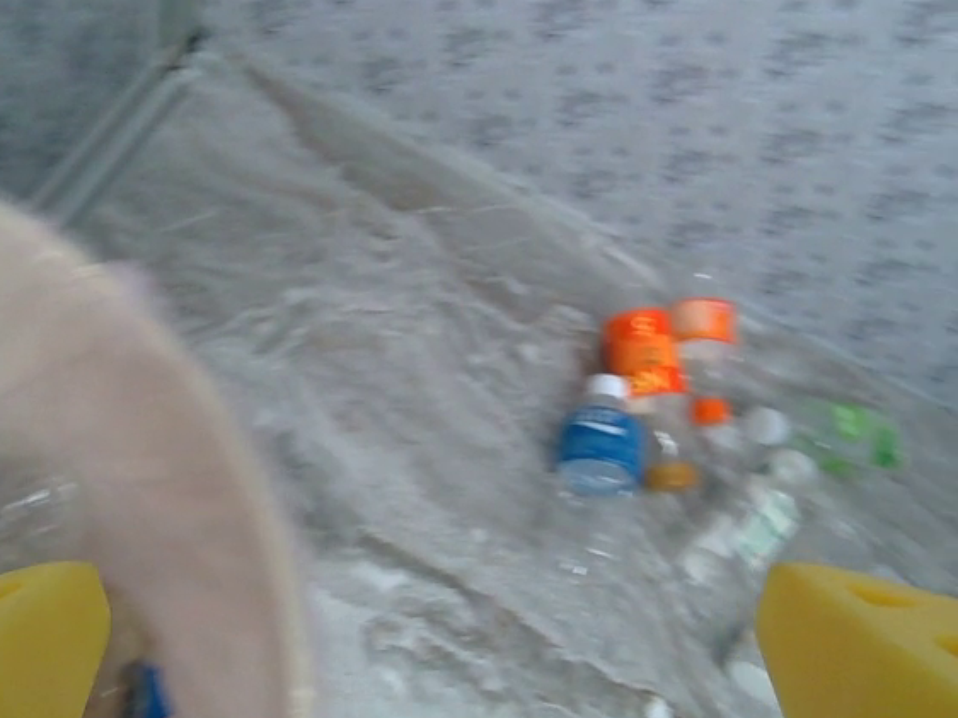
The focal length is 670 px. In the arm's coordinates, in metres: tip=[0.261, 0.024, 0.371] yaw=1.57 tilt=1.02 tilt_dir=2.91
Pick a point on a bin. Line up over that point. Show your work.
Bin: pixel (217, 519)
Going straight down, the gripper lands at: (218, 708)
Offset right in the image: about -0.028 m
Offset up in the image: about 0.030 m
Image right, in the arm's axes = (cos(yaw), sin(yaw)) = (cos(1.57), sin(1.57)) = (0.001, 1.000)
Image up, in the arm's axes = (-sin(yaw), cos(yaw)) = (-1.000, 0.001)
Move = offset right * image right + offset up * image up = -0.028 * (0.001, 1.000) + 0.030 * (-1.000, 0.001) = (-0.030, -0.028) m
New position = tip + move = (0.261, 0.024) + (-0.030, -0.028) = (0.231, -0.004) m
Length of the move = sqrt((-0.030)^2 + (-0.028)^2) = 0.041 m
Lined up already (within 0.02 m)? 0.041 >= 0.02, so no
